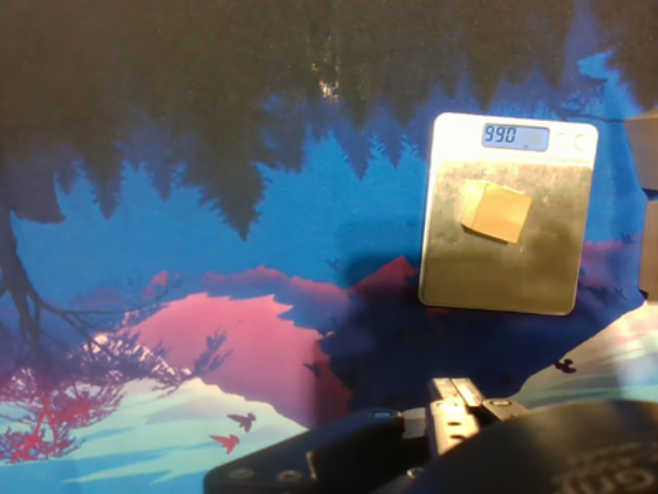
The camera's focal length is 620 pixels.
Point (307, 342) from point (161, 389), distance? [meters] 0.108 m
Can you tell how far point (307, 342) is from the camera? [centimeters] 43.1 cm
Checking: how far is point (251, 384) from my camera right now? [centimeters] 43.6 cm
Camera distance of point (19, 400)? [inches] 17.3 in
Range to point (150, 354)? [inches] 17.1 in
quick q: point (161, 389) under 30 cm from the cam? no
